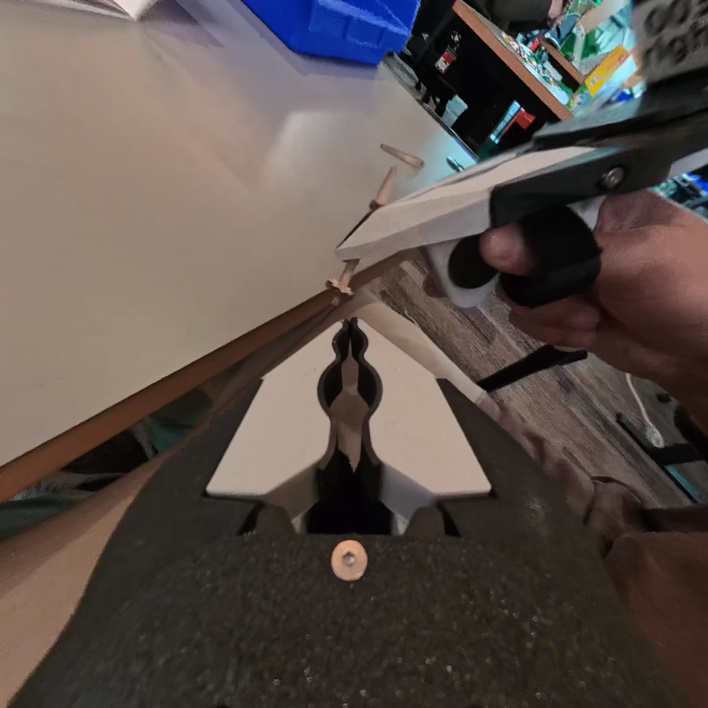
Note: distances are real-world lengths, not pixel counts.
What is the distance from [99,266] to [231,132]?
0.15 meters

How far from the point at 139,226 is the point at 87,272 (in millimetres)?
35

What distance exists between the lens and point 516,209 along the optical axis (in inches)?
4.36

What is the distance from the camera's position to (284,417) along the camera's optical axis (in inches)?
3.22

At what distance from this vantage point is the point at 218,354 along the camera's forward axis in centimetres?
14.0

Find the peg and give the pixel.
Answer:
(341, 283)

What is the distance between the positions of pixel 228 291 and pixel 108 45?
0.652 ft

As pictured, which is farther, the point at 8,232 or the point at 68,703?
the point at 8,232

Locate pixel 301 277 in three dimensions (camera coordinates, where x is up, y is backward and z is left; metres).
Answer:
(0.045, -0.176, 0.031)

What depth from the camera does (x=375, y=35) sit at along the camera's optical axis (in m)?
0.37

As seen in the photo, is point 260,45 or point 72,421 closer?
point 72,421

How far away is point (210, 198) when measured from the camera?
0.565 ft

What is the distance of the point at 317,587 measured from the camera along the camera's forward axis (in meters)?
0.05

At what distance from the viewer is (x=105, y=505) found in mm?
130

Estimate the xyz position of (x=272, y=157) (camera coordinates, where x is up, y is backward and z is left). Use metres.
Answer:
(0.144, -0.218, 0.060)

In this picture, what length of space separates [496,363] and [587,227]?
4.454 feet

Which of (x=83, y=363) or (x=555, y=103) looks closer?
(x=83, y=363)

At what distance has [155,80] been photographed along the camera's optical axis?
0.20 m

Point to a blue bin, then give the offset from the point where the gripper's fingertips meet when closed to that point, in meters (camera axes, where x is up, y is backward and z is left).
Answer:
(333, 27), offset (0.333, -0.163, 0.022)
